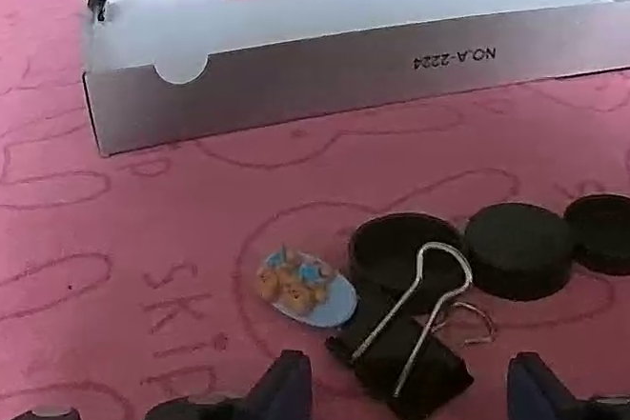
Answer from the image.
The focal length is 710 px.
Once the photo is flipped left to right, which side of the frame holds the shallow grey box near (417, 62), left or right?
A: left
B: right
A
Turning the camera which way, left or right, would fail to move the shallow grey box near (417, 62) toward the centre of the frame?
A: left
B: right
A
